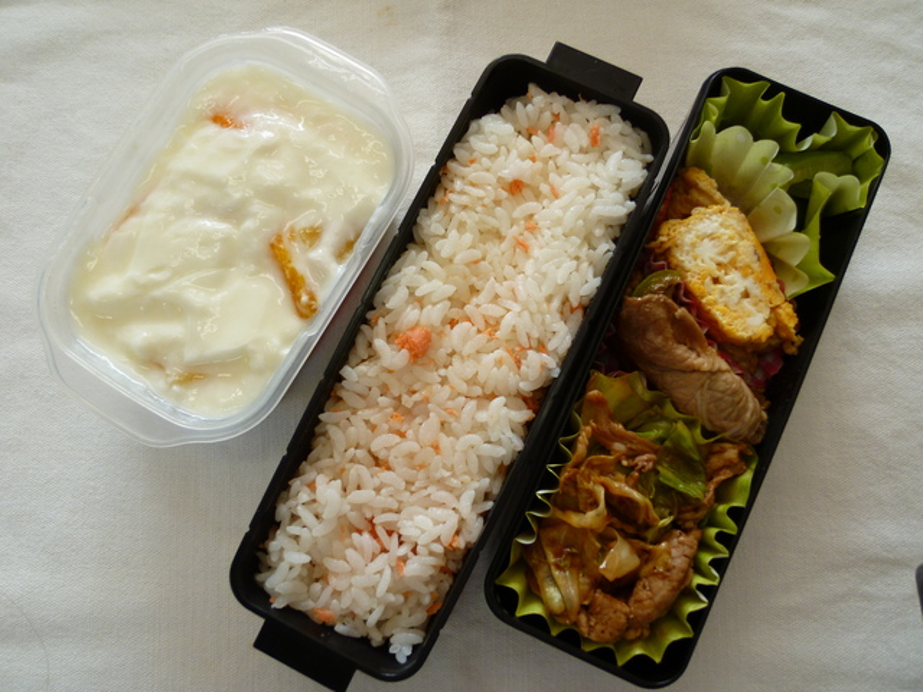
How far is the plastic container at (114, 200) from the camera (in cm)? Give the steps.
Endpoints: (340, 50), (110, 421)
Real size ≈ 16.1 cm
Size in pixels = √((340 - 110)² + (421 - 50)²) = 437 px
Focal length ≈ 640 px
Distance from the camera = focal length · real size / size in pixels = 640 · 16.1 / 437 = 23.6 cm
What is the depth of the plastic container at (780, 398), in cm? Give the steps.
Endpoints: (804, 95), (570, 655)
Real size ≈ 21.7 cm
Size in pixels = √((804 - 570)² + (655 - 95)²) = 607 px
Distance from the camera = focal length · real size / size in pixels = 640 · 21.7 / 607 = 22.9 cm
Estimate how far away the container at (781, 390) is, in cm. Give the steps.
Endpoints: (802, 93), (571, 656)
Real size ≈ 21.8 cm
Size in pixels = √((802 - 571)² + (656 - 93)²) = 609 px
Distance from the camera = focal length · real size / size in pixels = 640 · 21.8 / 609 = 22.9 cm
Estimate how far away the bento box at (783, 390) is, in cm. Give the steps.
Endpoints: (807, 93), (576, 659)
Real size ≈ 21.9 cm
Size in pixels = √((807 - 576)² + (659 - 93)²) = 611 px
Distance from the camera = focal length · real size / size in pixels = 640 · 21.9 / 611 = 22.9 cm
